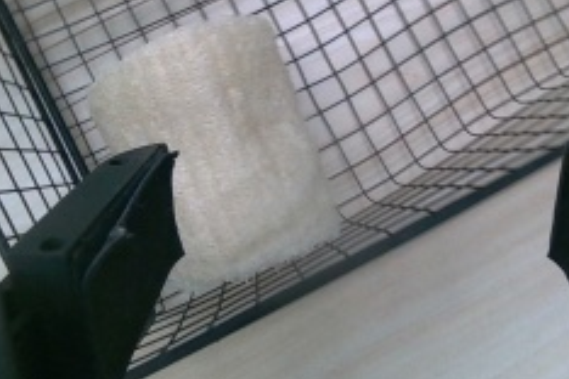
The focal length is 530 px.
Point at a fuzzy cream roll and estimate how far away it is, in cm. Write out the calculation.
Pixel: (198, 95)
Opposite edges: (165, 35), (270, 265)
Size in the image = √((270 - 165)² + (265 - 35)²) = 253 px
Physical size ≈ 7.4 cm
Depth = focal length · physical size / size in the image = 530 · 7.4 / 253 = 15.5 cm
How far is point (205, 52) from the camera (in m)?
0.153
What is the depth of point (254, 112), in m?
0.160
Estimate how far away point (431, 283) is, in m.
0.224
